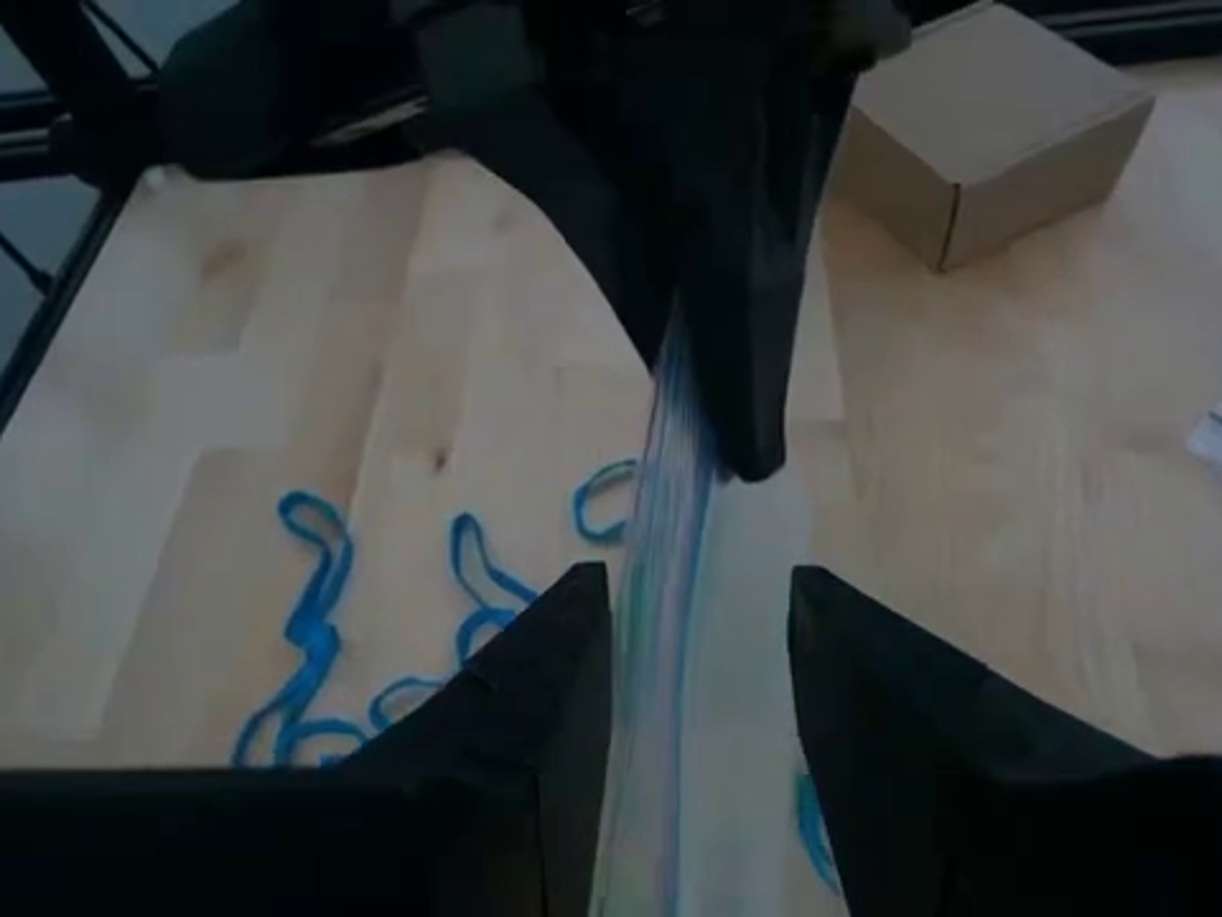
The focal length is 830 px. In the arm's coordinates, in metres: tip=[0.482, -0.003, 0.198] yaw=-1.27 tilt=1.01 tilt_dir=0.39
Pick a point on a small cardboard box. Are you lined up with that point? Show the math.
Small cardboard box: at (994, 128)
Going straight down, the gripper lands at: (728, 881)
Error right in the image: about 0.141 m
Error up in the image: about 0.283 m
Image right, in the arm's axes = (cos(yaw), sin(yaw)) = (cos(-1.27), sin(-1.27)) = (0.296, -0.955)
Image up, in the arm's axes = (-sin(yaw), cos(yaw)) = (0.955, 0.296)
Move = error right * image right + error up * image up = 0.141 * (0.296, -0.955) + 0.283 * (0.955, 0.296) = (0.312, -0.051) m
Target = tip + move = (0.482, -0.003) + (0.312, -0.051) = (0.794, -0.054) m
Length of the move = sqrt(0.312^2 + (-0.051)^2) = 0.316 m
Lined up (within 0.02 m)? 0.316 >= 0.02, so no
